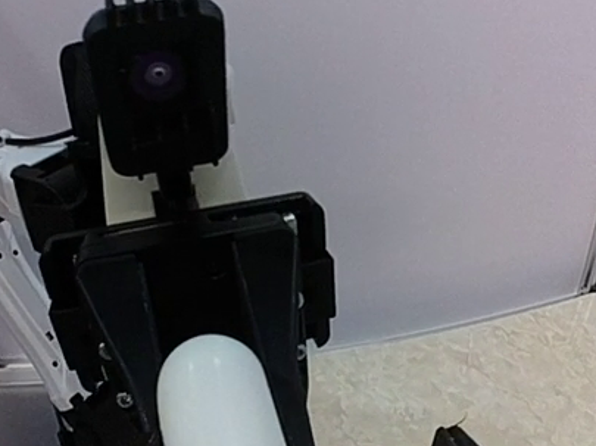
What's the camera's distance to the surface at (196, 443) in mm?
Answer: 85 mm
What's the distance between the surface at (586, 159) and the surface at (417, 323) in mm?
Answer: 374 mm
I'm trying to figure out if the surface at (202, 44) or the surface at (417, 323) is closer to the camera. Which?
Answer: the surface at (202, 44)
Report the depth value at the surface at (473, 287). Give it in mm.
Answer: 763 mm
